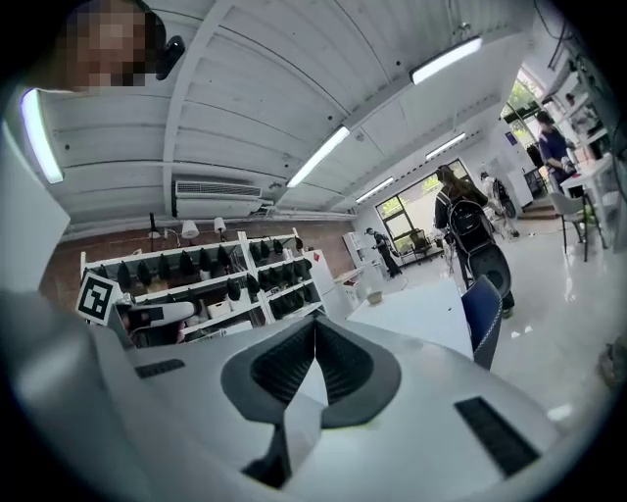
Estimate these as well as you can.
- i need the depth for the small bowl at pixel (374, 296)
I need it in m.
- 0.88 metres.
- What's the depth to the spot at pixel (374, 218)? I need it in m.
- 5.18 metres.
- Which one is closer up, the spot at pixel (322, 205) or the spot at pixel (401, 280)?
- The spot at pixel (401, 280).
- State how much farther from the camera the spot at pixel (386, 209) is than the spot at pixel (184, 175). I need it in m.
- 3.45 metres.
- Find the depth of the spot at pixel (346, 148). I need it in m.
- 2.43 metres.
